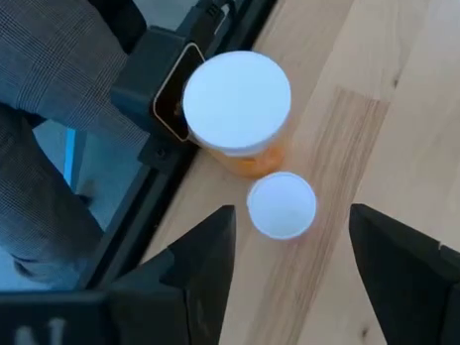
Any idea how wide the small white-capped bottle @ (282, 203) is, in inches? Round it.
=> Roughly 1 in
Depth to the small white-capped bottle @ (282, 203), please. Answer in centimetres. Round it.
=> Roughly 12 cm
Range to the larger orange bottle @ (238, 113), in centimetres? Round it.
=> Roughly 13 cm
